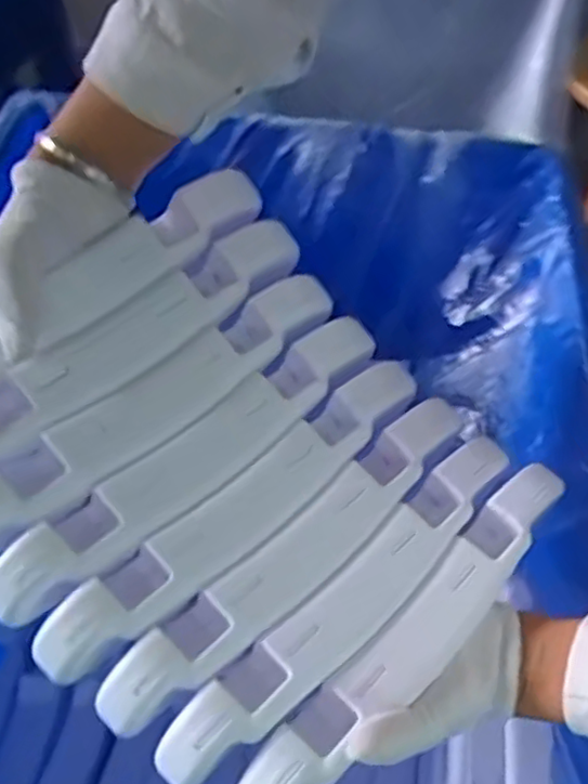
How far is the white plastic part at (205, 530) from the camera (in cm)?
38.1
